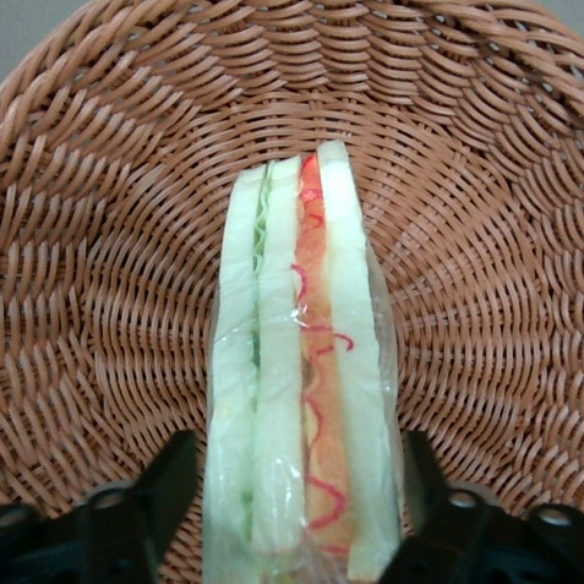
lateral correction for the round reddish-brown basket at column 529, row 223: right
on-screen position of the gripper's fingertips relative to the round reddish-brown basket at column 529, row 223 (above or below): below
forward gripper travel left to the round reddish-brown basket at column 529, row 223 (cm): 5.7
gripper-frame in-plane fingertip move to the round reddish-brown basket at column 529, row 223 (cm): right by 9.6 and up by 7.6
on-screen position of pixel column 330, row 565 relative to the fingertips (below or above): below
